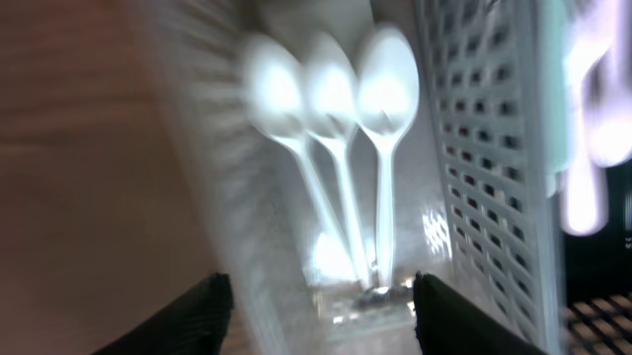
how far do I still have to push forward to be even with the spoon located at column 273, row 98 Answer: Around 10.2cm
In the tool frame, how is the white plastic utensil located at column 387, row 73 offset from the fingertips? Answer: Right: 3.7cm, then up: 4.7cm, then forward: 10.8cm
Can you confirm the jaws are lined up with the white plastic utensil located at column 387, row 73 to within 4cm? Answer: No
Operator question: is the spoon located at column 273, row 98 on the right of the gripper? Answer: No
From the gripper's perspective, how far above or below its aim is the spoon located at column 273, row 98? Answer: Up: 3.6cm
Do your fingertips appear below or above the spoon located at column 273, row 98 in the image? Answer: Below
